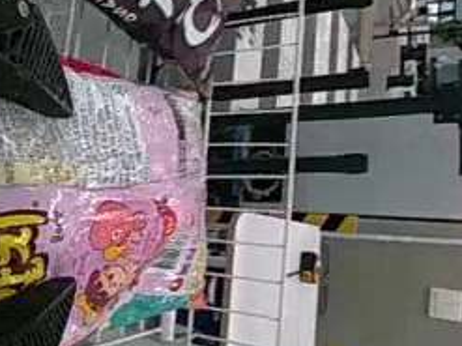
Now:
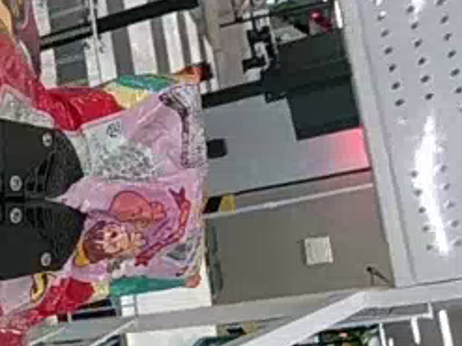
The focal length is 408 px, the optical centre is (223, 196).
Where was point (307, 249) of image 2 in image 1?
[432, 299]
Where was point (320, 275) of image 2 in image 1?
[444, 334]
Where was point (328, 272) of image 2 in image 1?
[454, 333]
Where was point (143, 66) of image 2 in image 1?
[288, 68]
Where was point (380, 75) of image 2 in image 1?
out of view
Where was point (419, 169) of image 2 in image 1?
out of view
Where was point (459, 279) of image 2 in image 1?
out of view
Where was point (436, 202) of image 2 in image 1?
out of view
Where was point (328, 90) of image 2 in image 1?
out of view
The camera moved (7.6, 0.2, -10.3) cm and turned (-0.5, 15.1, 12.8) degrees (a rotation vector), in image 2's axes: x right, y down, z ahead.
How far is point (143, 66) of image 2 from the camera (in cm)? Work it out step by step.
In image 1: (288, 68)
Lens distortion: small
With the camera's turn undone = (288, 68) rotated by (0.5, -15.1, -12.8) degrees = (150, 65)
Disparity in x = 150 − 143 = 7 px, too small to triangulate
Estimated depth ≈ 343.4 cm
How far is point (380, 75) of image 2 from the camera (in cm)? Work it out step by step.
In image 1: out of view, so can't triangulate
Estimated depth ≈ 36.4 cm
